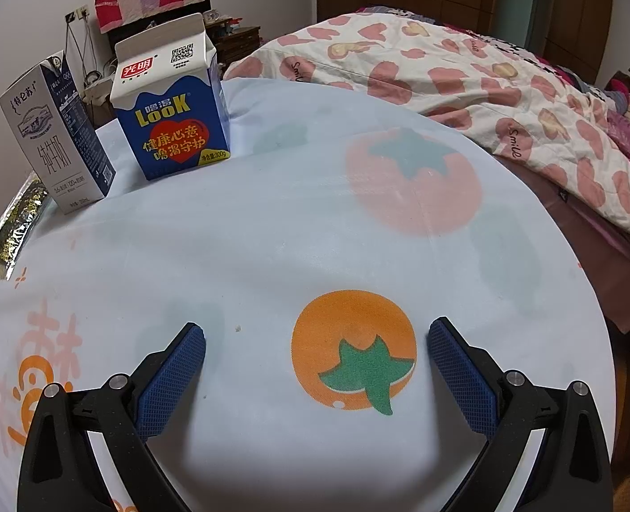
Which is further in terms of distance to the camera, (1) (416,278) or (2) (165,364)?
(1) (416,278)

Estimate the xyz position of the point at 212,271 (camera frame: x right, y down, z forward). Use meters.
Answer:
(-0.052, 0.008, 0.133)

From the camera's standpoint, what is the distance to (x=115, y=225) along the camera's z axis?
0.493ft

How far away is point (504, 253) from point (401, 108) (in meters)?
0.159

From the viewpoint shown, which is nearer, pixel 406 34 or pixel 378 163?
pixel 378 163

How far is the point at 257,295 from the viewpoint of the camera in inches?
4.94

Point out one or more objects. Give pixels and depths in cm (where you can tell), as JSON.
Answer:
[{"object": "grey-blue milk carton", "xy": [57, 141]}, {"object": "heart-print quilt", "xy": [474, 83], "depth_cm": 47.2}, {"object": "round table", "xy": [273, 230], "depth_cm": 14.6}, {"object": "foil snack packet", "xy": [21, 226]}, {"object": "blue Look carton", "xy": [170, 101], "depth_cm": 14.2}]

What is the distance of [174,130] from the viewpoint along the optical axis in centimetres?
16.0

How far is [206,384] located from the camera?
102 mm

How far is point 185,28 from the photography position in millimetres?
127

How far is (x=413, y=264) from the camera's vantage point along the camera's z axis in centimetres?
13.0

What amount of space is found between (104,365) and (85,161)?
0.500 feet

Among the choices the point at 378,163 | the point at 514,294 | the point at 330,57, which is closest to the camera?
the point at 514,294

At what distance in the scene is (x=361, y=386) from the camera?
10.1 cm

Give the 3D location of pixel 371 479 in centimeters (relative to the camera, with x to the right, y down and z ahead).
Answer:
(2.2, 8.6, 7.8)

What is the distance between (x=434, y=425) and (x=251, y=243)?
0.123 metres

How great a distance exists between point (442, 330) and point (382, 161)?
12.0cm

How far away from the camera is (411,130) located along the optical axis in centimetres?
19.2
